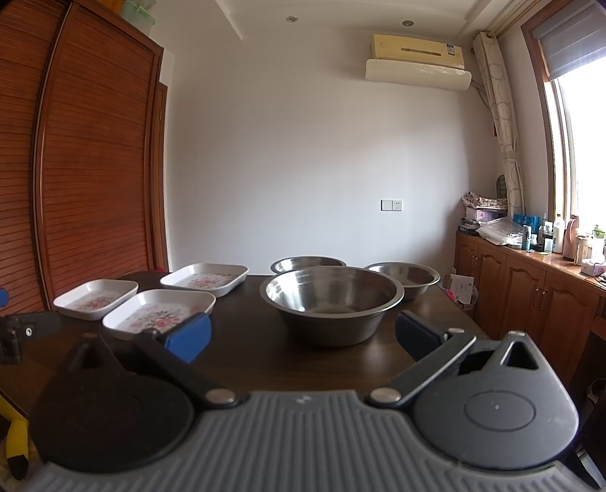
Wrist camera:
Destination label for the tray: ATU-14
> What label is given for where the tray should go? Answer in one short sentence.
The tray should go to ATU-14.
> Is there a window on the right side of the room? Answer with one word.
Yes
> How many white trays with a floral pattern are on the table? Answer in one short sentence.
There are three floral white trays on the table.
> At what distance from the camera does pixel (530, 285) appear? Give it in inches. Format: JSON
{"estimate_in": 42.6}
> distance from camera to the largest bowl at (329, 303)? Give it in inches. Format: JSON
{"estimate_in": 15.2}
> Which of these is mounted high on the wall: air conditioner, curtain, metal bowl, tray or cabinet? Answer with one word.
Conditioner
